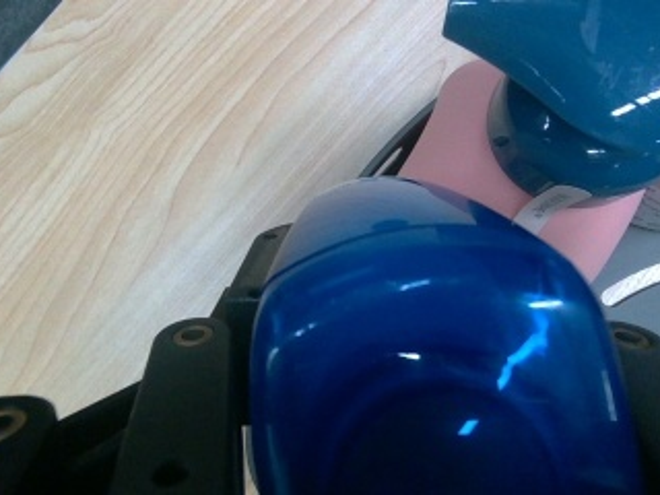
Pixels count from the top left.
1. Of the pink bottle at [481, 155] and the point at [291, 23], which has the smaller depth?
pink bottle at [481, 155]
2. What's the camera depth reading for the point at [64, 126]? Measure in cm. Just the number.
24.8
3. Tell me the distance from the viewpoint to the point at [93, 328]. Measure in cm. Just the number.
23.3
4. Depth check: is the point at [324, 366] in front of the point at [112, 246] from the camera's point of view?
yep
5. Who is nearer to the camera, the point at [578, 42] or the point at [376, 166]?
point at [578, 42]
